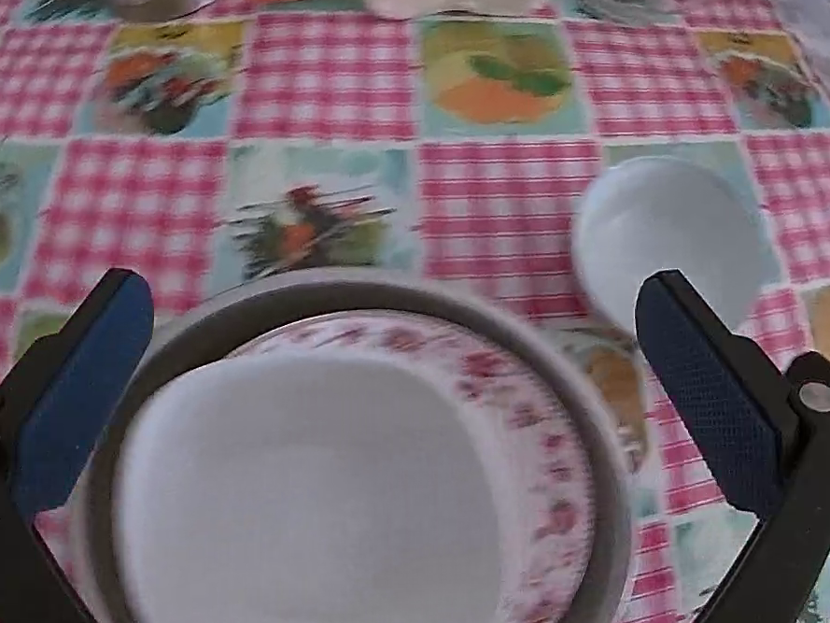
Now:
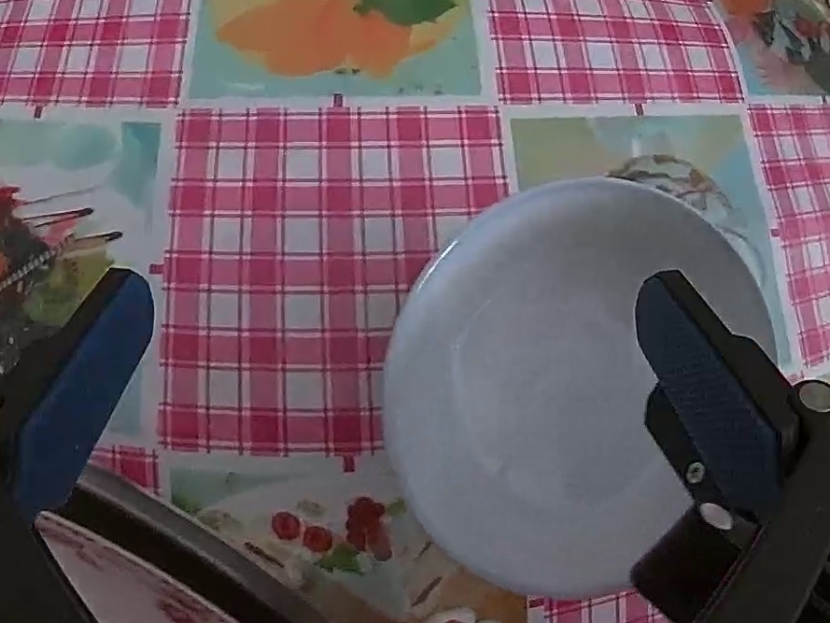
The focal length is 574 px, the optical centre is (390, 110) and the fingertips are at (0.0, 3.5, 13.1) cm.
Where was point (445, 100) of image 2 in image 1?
[568, 137]
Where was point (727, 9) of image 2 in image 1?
[727, 80]
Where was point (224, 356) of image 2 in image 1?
[462, 271]
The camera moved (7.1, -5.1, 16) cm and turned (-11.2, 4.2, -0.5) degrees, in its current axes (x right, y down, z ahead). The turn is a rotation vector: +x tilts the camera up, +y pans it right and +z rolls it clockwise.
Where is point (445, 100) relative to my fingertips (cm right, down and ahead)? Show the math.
Same point in image 1: (568, 137)
Lens distortion: too large to triangulate
Depth by eye ≈ 21.9 cm
Right of the camera = (x − centre x) × depth ÷ focal length = (445 − 390) × 21.9 ÷ 574 = 2.1 cm
Down from the camera = (y − centre y) × depth ÷ focal length = (100 − 110) × 21.9 ÷ 574 = -0.4 cm
From the fingertips = (right, down, depth) − fingertips = (2.1, -0.4, 21.9) − (0.0, 3.5, 13.1) = (2.1, -3.9, 8.8) cm
Would the fingertips close on that exact spot? no
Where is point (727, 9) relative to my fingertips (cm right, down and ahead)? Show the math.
Same point in image 1: (727, 80)
Lens distortion: too large to triangulate
Depth by eye ≈ 25.8 cm
Right of the camera ≈ 17.5 cm
Down from the camera ≈ -5.2 cm
From the fingertips = (right, down, depth) − fingertips = (17.5, -5.2, 25.8) − (0.0, 3.5, 13.1) = (17.5, -8.7, 12.7) cm
Would the fingertips close on that exact spot? no
